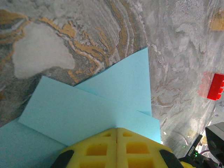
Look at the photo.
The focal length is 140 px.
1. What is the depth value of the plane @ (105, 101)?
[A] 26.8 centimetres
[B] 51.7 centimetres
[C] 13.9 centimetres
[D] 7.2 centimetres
D
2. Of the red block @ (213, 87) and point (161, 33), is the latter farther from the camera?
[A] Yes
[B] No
B
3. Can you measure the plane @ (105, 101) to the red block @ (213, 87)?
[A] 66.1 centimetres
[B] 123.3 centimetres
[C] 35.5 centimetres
C
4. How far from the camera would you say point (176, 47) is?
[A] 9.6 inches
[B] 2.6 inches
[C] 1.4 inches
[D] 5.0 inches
D
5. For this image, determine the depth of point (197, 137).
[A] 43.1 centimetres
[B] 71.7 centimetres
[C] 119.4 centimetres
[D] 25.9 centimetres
A
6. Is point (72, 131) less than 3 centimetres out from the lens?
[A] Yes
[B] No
B
